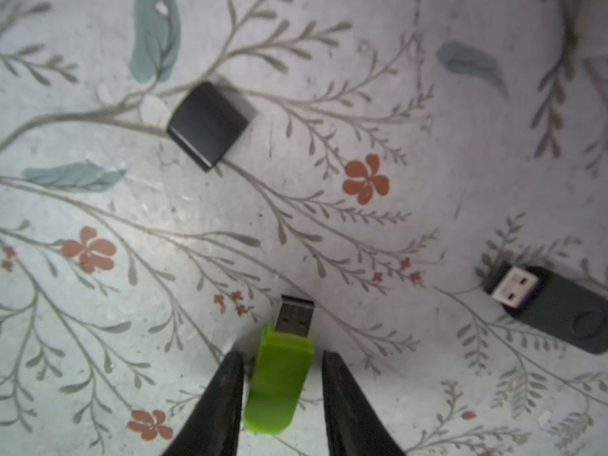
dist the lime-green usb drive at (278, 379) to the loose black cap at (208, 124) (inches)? 3.2 inches
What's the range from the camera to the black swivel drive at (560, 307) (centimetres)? 9.4 centimetres
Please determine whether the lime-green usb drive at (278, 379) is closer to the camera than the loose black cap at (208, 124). no
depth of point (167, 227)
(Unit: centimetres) 7.6 centimetres
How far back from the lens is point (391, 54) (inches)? 2.7 inches
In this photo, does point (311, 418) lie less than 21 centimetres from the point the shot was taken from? yes
